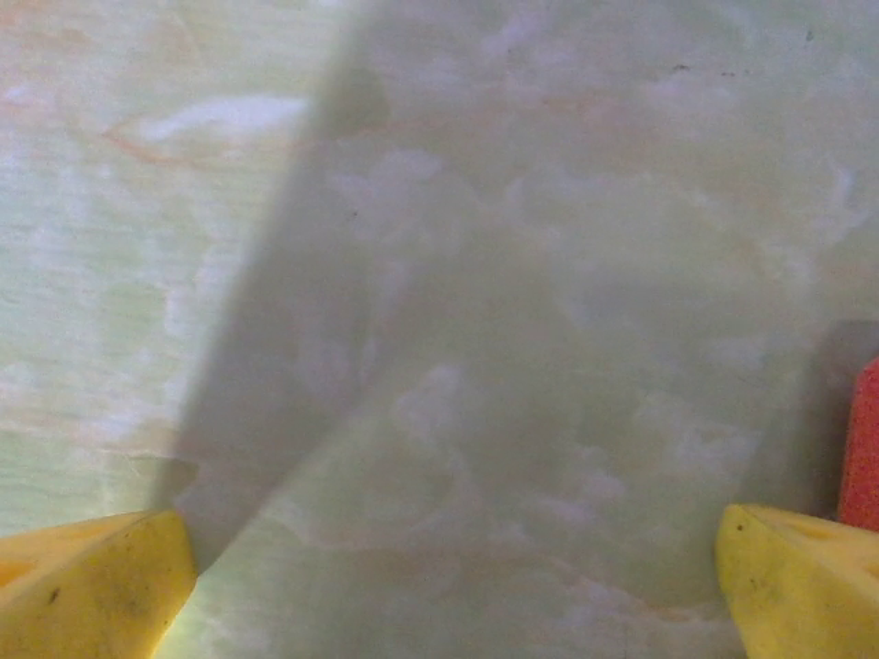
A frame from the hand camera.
<question>from the fingertips, is the orange-red strip at column 863, row 446 under 200 mm away
Reply YES or NO.</question>
<answer>YES</answer>
